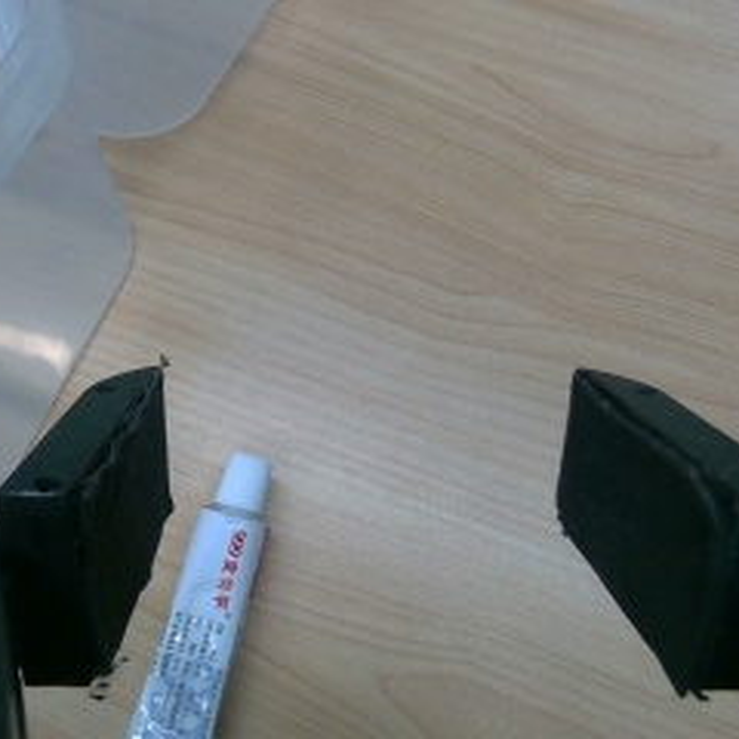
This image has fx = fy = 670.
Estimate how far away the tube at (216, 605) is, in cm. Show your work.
Actual span ≈ 1.9 cm
Endpoints: (177, 592), (244, 614)
Apparent span = sqrt((244 - 177)^2 + (614 - 592)^2) = 71 px
Depth = focal length * actual span / apparent span = 670 * 1.9 / 71 = 17.9 cm
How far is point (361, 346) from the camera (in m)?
0.229
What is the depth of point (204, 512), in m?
0.192
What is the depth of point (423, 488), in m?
0.213
